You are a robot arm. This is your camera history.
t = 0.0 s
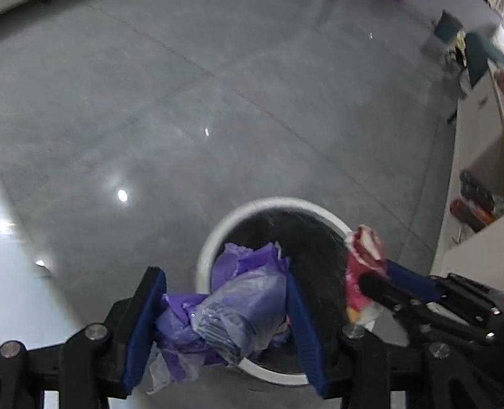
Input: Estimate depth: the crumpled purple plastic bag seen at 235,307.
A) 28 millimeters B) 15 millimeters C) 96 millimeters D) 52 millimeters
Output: C) 96 millimeters
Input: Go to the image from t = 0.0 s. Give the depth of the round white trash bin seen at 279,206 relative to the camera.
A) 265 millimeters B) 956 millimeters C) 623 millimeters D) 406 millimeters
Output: D) 406 millimeters
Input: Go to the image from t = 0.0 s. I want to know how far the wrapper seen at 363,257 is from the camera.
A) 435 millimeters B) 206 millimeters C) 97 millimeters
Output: B) 206 millimeters
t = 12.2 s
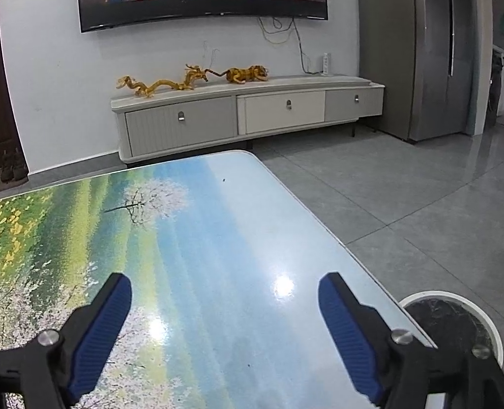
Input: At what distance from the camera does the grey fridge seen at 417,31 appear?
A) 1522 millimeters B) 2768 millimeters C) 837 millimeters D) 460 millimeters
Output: A) 1522 millimeters
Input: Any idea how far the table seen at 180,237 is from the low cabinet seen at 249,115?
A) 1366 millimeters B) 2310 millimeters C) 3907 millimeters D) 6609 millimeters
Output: A) 1366 millimeters
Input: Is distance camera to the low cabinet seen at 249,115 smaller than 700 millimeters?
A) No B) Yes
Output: A) No
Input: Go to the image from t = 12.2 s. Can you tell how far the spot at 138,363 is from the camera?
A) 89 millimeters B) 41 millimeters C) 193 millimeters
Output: C) 193 millimeters
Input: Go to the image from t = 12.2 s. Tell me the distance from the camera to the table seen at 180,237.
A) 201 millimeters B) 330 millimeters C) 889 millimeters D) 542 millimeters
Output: B) 330 millimeters
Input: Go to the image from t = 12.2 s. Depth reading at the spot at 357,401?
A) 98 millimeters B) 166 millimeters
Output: B) 166 millimeters
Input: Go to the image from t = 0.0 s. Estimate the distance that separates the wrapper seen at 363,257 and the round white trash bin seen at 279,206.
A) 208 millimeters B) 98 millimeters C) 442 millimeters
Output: A) 208 millimeters
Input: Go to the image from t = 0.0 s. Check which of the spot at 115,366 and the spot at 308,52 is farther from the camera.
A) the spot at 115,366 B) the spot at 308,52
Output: B) the spot at 308,52
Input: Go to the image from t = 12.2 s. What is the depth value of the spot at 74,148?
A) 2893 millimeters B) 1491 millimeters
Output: B) 1491 millimeters
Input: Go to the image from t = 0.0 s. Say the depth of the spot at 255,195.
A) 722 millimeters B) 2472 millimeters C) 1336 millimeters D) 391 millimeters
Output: A) 722 millimeters
